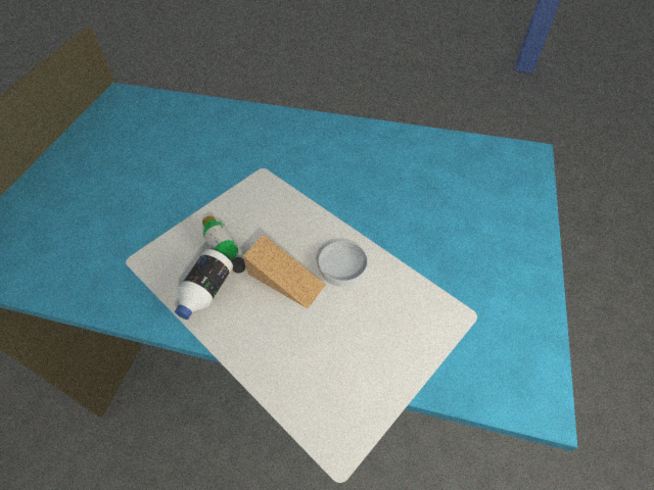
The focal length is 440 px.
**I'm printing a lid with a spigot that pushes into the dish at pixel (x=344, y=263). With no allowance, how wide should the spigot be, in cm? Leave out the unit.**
10

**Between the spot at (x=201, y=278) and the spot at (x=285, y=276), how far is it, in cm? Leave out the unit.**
16

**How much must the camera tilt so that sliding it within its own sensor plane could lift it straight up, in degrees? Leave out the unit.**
52

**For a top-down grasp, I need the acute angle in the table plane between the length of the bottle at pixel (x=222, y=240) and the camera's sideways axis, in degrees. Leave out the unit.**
59

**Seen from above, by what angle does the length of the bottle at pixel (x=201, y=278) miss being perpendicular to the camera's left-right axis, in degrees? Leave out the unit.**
23

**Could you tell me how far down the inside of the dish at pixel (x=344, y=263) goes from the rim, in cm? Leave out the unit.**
2

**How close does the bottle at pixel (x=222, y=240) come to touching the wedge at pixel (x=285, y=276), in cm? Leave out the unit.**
5

